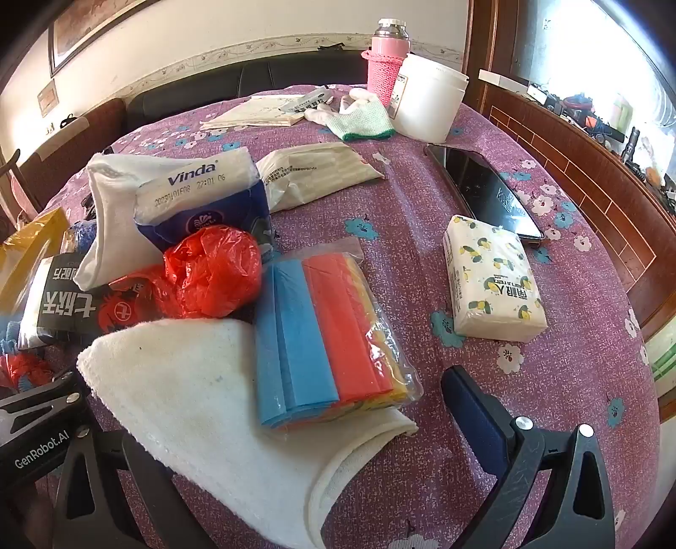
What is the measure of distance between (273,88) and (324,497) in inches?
59.83

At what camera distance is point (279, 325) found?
0.096 meters

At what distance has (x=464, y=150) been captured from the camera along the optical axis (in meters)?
0.249

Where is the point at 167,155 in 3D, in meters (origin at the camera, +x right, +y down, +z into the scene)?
(-0.241, -0.197, 0.280)

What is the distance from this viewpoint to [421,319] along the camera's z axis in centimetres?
12.9

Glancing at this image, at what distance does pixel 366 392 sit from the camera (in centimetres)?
7.9

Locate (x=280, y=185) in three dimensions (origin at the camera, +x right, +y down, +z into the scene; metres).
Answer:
(-0.035, -0.071, 0.160)

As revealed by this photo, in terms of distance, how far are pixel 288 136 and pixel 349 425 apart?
1.032ft

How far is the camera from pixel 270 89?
1027 mm

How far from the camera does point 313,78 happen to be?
39.91 inches

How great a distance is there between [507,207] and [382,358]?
7.62 inches

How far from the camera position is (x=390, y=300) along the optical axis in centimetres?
13.6

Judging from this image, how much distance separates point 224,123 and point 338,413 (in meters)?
0.446

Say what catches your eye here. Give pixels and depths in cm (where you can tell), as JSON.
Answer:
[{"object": "sponge pack", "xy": [333, 337]}, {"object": "tissue packet", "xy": [494, 279], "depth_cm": 11.4}, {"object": "towel", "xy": [202, 400]}, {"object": "crumpled bag", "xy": [212, 271], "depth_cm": 8.7}]

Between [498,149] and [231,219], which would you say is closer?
[231,219]

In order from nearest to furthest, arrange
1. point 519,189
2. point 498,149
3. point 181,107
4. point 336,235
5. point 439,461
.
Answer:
point 439,461 → point 336,235 → point 519,189 → point 498,149 → point 181,107

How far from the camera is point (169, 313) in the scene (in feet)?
0.312

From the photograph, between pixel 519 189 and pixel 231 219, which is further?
pixel 519 189
